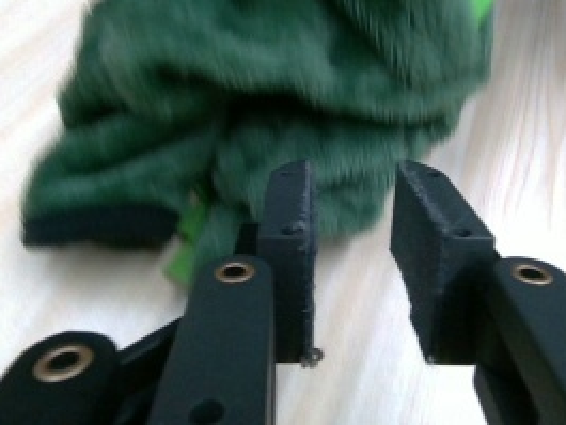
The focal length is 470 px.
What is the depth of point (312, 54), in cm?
14.3
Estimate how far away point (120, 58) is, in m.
0.139
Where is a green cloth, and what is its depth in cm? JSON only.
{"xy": [287, 39], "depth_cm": 14.3}
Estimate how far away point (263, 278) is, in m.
0.069
